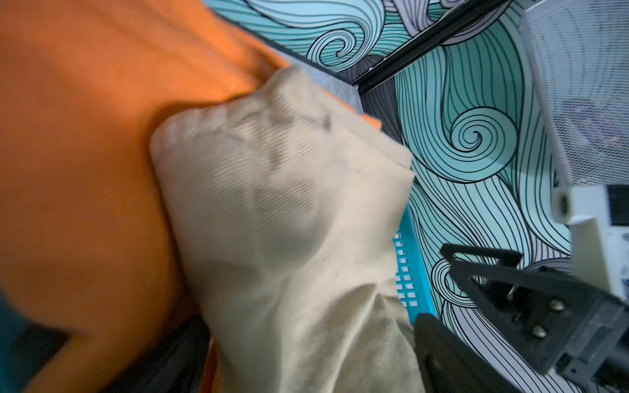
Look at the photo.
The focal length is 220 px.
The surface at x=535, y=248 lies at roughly 0.42 metres from the camera.
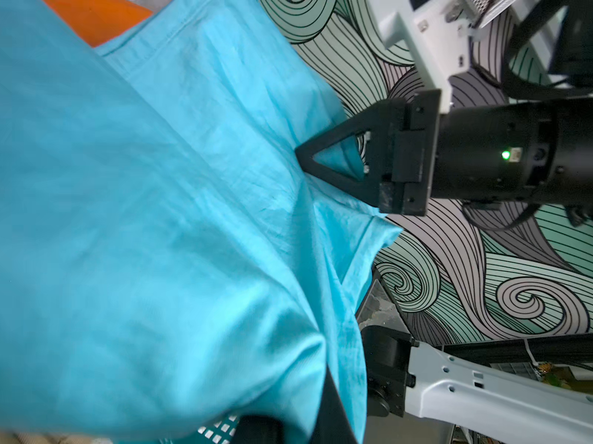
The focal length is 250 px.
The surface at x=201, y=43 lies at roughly 0.15 metres from the camera.
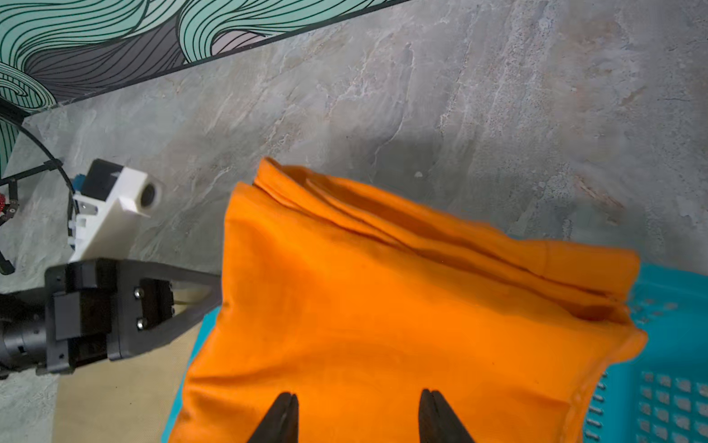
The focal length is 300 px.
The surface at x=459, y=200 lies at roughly 0.31 metres from the camera.
